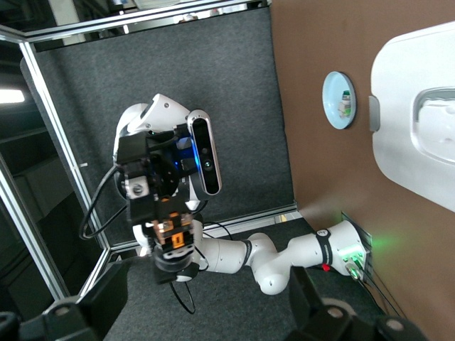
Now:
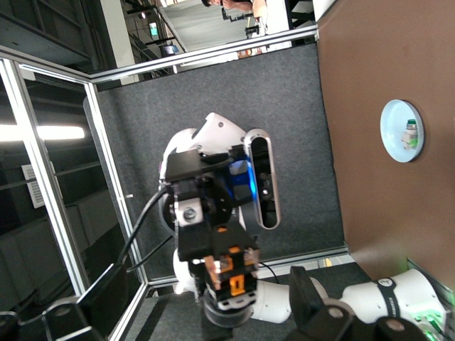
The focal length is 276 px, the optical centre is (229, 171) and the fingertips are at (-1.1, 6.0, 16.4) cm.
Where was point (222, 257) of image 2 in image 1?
[165, 220]
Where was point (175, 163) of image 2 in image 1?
[124, 147]
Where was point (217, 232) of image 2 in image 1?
[161, 202]
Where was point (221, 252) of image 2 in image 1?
[163, 217]
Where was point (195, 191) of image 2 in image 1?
[141, 170]
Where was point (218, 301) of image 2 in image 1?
[164, 253]
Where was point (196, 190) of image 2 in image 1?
[143, 169]
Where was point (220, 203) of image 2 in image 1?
[168, 176]
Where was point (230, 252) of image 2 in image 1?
[170, 216]
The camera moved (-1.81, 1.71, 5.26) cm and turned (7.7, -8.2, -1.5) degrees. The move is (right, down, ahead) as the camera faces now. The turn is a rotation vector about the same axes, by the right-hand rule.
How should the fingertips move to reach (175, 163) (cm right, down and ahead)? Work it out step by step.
Same point in image 1: (124, 147)
Lens distortion: small
With the camera's turn undone = (124, 147) rotated by (-7.7, 8.2, 1.5) degrees = (168, 182)
Disparity in y = 182 - 163 = 19 px
Pixels from centre = 182 - 171 = 11 px
Depth = (focal length · move down - pixels from centre · move ahead) / disparity = (276 · 1.71 - 11 · 5.26) / 19 = (471.96 - 57.86) / 19 = 414.1 / 19 = 21.8 cm
Right of the camera = (x - centre x) · depth / focal length = (175 - 229) · 21.8 / 276 = -4.3 cm
Down from the camera = (y - centre y) · depth / focal length = (163 - 171) · 21.8 / 276 = -0.6 cm
From the fingertips = (right, down, depth) - fingertips = (-4.3, -0.6, 21.8) - (-1.1, 6.0, 16.4) = (-3.2, -6.6, 5.4) cm
Would the fingertips close on that exact spot? no
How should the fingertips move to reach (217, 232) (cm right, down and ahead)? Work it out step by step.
Same point in image 1: (161, 202)
Lens distortion: small
With the camera's turn undone = (161, 202) rotated by (-7.7, 8.2, 1.5) degrees = (199, 238)
Disparity in x = 199 - 217 = -18 px
Pixels from centre = 199 - 229 = -30 px
Depth = (focal length · move right - pixels from centre · move ahead) / disparity = (276 · (-1.81) - (-30) · 5.26) / (-18) = (-499.56 - (-157.8)) / (-18) = -341.76 / (-18) = 19.0 cm
Right of the camera = (x - centre x) · depth / focal length = (217 - 229) · 19.0 / 276 = -0.8 cm
Down from the camera = (y - centre y) · depth / focal length = (232 - 171) · 19.0 / 276 = 4.2 cm
From the fingertips = (right, down, depth) - fingertips = (-0.8, 4.2, 19.0) - (-1.1, 6.0, 16.4) = (0.3, -1.8, 2.6) cm
Would the fingertips close on that exact spot? no
